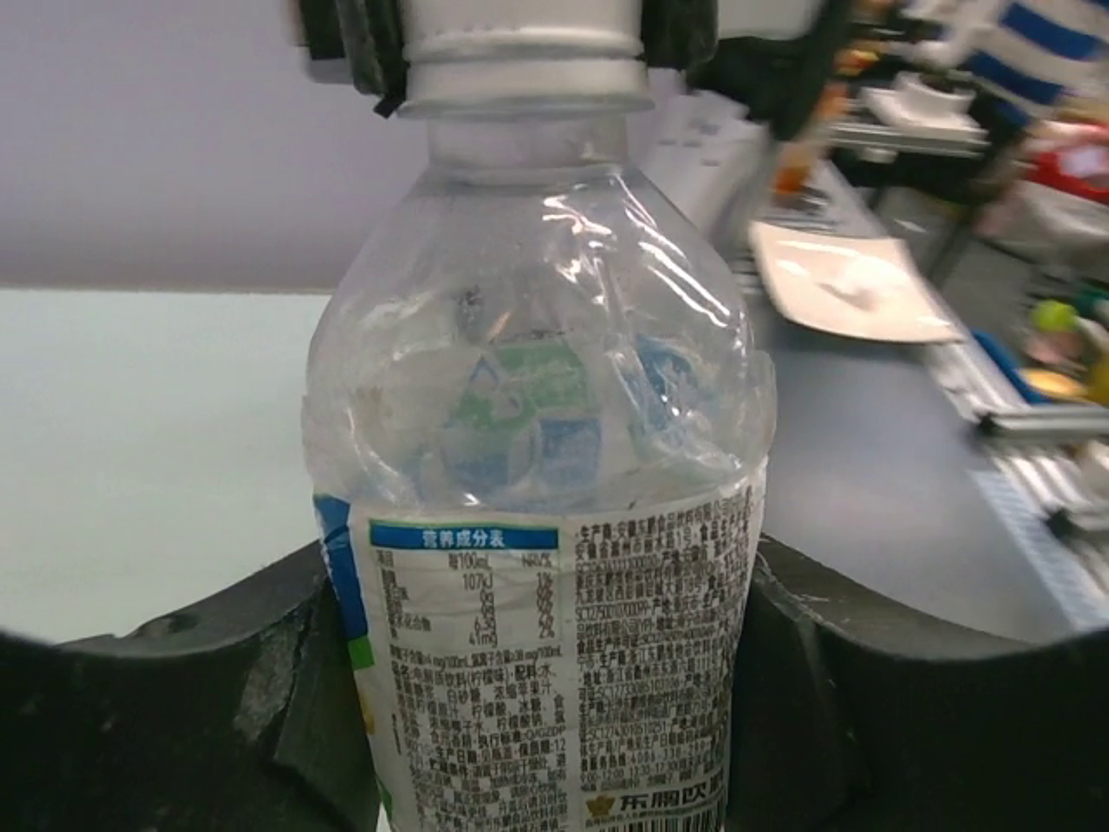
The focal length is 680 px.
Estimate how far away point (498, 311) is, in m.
0.081
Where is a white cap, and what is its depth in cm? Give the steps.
Location: (479, 52)
Opposite edges: (406, 57), (638, 57)
Size in the image = 638 − 406 = 232 px
Real size ≈ 2.8 cm
Depth = focal length × real size / size in the image = 680 × 2.8 / 232 = 8.2 cm
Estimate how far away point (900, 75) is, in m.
1.160
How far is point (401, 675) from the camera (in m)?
0.087
